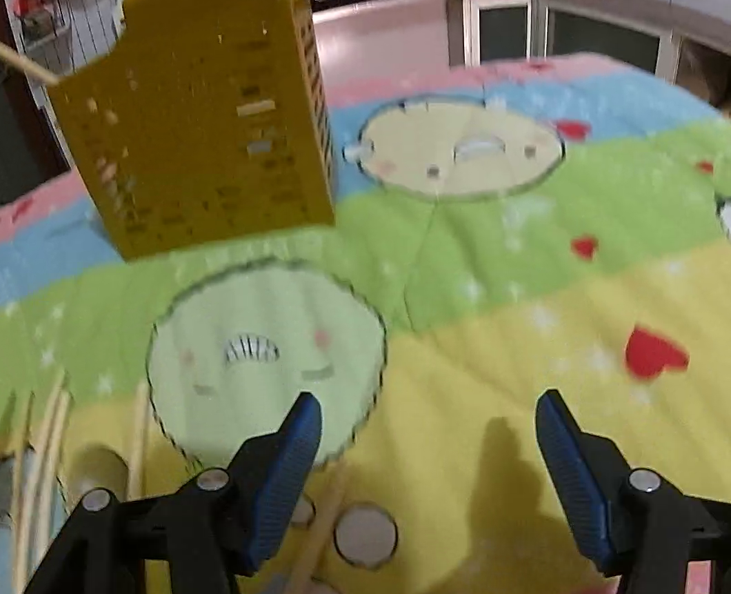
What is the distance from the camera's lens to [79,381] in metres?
0.185

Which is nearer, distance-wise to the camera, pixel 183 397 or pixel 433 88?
pixel 183 397

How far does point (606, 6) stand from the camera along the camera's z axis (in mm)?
921

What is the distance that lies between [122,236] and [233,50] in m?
0.140

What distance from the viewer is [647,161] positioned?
0.221m

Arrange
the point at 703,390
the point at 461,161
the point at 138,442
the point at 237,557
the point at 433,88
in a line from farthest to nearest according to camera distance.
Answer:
the point at 433,88 > the point at 461,161 > the point at 138,442 > the point at 703,390 > the point at 237,557

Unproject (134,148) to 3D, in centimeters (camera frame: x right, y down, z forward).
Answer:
(-13.2, -8.0, 20.2)

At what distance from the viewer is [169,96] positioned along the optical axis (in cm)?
18.4

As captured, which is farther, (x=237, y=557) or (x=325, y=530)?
(x=325, y=530)

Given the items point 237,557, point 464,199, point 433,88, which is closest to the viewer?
point 237,557

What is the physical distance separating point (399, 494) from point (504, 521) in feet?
0.116

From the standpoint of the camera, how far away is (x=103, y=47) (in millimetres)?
1078

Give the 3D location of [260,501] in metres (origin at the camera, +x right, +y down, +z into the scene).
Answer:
(-0.022, 0.041, 0.077)

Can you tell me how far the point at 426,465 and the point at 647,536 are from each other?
8.8 centimetres

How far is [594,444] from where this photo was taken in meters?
0.082

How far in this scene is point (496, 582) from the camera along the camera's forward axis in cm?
10.2

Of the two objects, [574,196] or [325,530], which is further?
[574,196]

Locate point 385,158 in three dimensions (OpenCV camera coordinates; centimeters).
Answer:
(1.2, -9.2, 27.4)

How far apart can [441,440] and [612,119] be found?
0.906 feet

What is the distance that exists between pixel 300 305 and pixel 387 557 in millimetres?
117

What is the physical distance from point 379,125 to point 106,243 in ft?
0.733

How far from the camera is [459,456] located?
0.440 feet

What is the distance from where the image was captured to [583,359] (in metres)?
0.146
